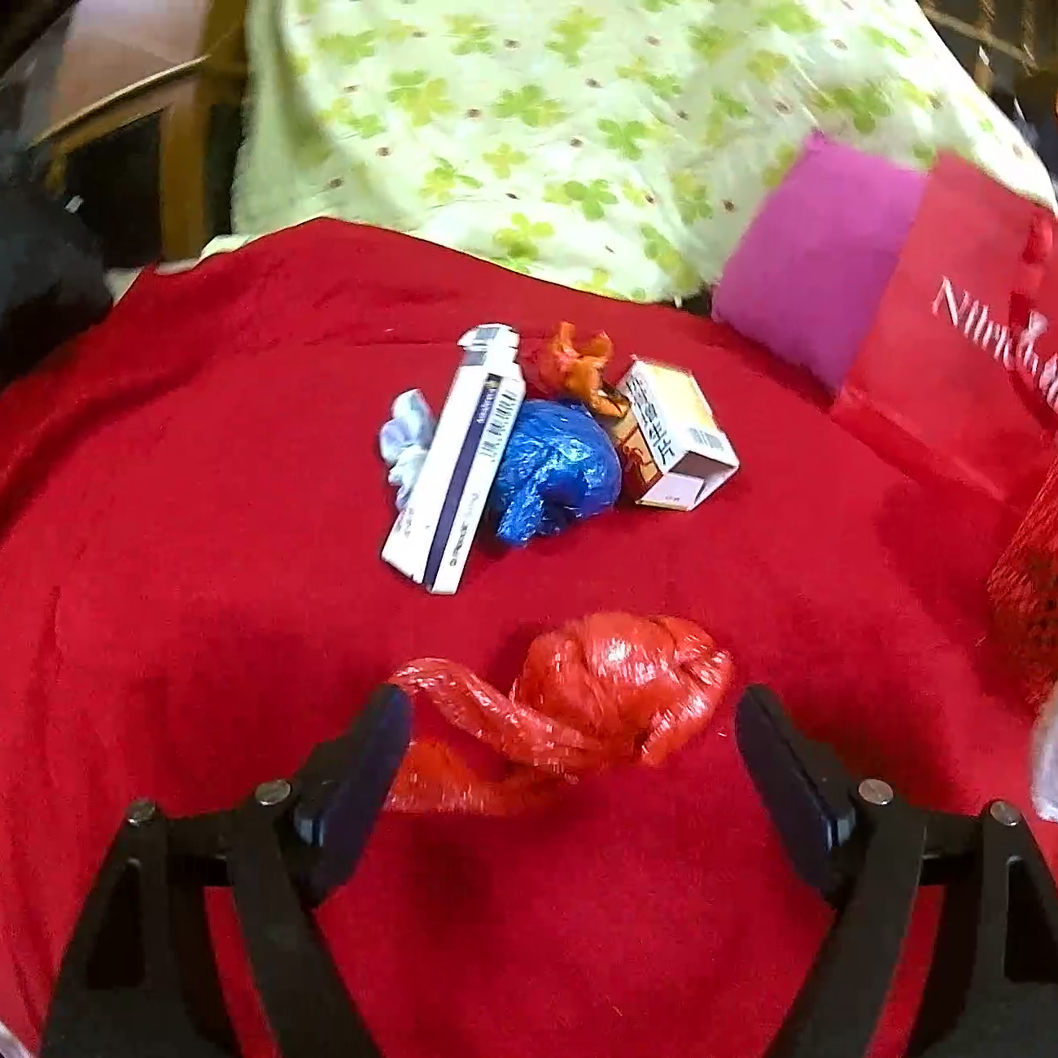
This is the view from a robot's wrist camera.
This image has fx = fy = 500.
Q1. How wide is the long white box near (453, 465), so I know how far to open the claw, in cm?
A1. 3 centimeters

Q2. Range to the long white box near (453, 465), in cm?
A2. Roughly 21 centimeters.

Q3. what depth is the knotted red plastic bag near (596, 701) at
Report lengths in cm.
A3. That's 16 centimeters.

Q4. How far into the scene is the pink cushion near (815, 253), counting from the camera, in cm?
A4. 48 centimeters from the camera.

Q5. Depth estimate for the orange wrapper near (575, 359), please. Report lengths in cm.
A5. I'd estimate 27 centimeters.

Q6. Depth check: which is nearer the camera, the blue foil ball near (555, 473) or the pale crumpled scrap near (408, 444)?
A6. Should be the blue foil ball.

